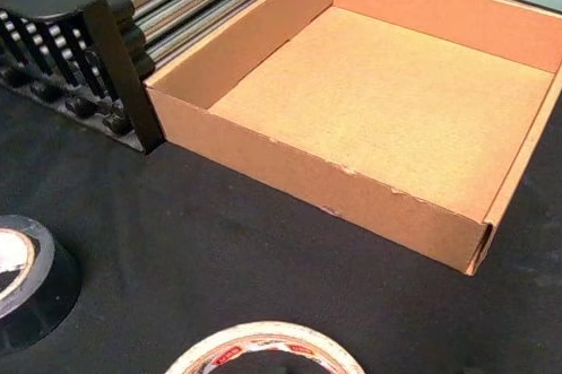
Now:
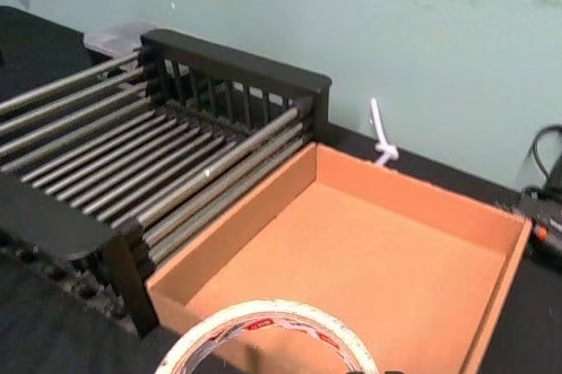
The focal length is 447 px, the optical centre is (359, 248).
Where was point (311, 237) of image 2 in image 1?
[330, 58]
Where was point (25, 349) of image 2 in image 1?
[23, 166]
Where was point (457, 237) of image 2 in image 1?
[496, 57]
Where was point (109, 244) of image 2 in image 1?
[91, 10]
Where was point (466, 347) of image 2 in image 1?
[510, 158]
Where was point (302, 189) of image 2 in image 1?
[318, 11]
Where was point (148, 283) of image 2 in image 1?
[147, 82]
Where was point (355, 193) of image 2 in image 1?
[378, 15]
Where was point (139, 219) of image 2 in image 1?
out of view
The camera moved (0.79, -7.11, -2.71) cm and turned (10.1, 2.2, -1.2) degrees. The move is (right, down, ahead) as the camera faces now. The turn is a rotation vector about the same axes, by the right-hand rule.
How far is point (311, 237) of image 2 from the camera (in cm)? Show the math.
In image 1: (330, 58)
Lens distortion: small
With the camera's turn undone = (330, 58) rotated by (-10.1, -2.2, 1.2) degrees = (318, 144)
Disparity in y = 144 - 237 = -93 px
Pixels from centre = 144 - 248 = -104 px
Depth = (focal length * move down - pixels from centre * move ahead) / disparity = (447 * (-7.11) - (-104) * (-2.71)) / (-93) = (-3178.17 - 281.84) / (-93) = -3460.01 / (-93) = 37.2 cm
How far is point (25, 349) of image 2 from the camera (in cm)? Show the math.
In image 1: (23, 166)
Lens distortion: small
With the camera's turn undone = (23, 166) rotated by (-10.1, -2.2, 1.2) degrees = (3, 237)
Disparity in y = 237 - 349 = -112 px
Pixels from centre = 237 - 248 = -11 px
Depth = (focal length * move down - pixels from centre * move ahead) / disparity = (447 * (-7.11) - (-11) * (-2.71)) / (-112) = (-3178.17 - 29.81) / (-112) = -3207.98 / (-112) = 28.6 cm
